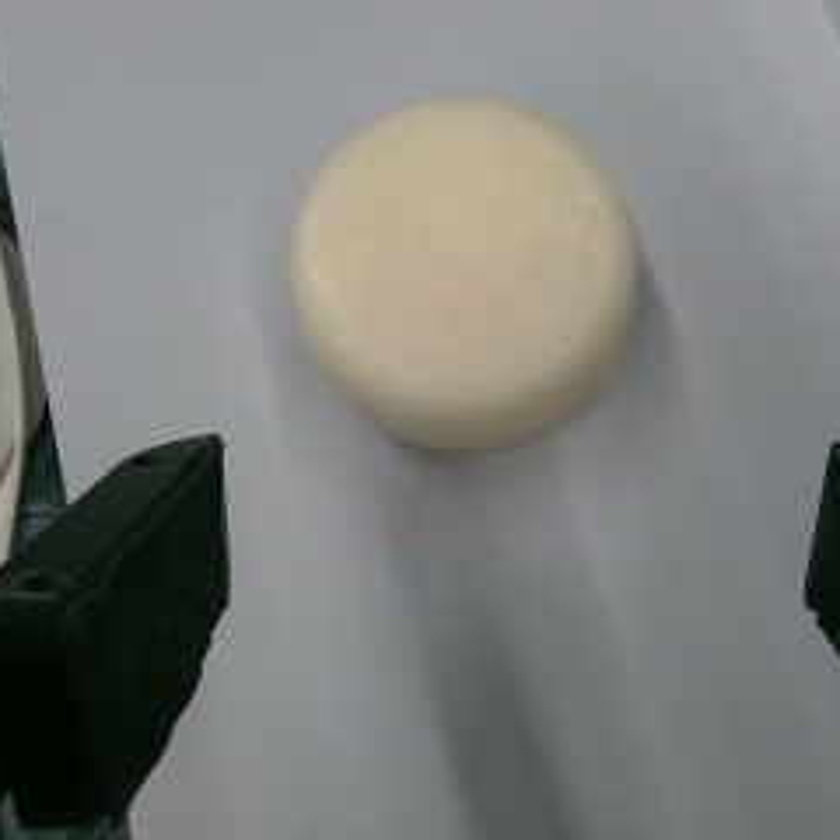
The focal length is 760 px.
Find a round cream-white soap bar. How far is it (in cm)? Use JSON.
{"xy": [463, 260], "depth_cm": 13.6}
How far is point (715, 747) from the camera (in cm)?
15.0
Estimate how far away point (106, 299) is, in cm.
17.6
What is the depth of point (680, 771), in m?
0.149
